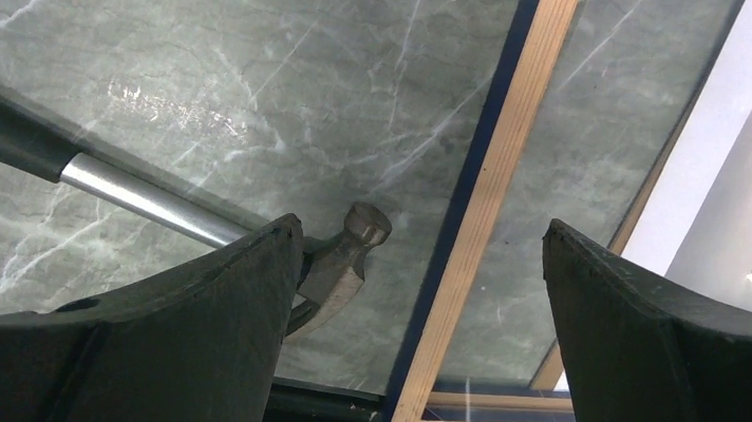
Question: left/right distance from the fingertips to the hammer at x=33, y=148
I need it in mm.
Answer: 134 mm left

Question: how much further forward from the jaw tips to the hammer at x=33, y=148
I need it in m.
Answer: about 0.021 m

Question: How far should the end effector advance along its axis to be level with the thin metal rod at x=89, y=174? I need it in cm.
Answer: about 2.0 cm

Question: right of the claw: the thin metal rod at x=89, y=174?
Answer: no

